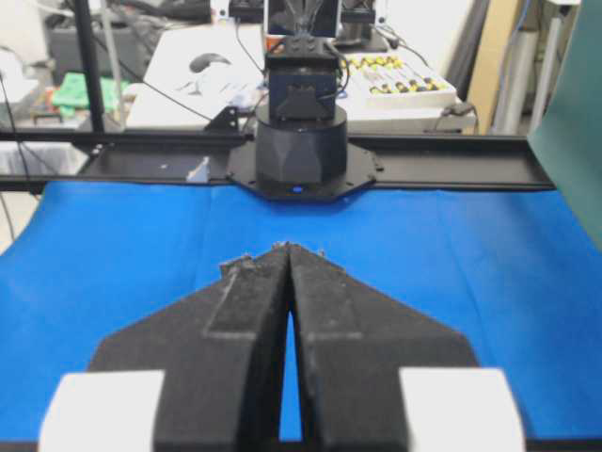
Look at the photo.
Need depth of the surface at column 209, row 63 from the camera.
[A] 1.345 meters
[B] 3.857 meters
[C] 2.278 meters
A
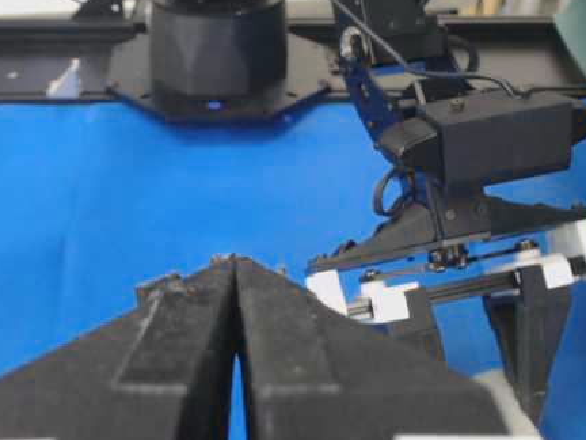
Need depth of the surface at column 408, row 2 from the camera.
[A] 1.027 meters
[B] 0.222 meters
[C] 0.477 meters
C
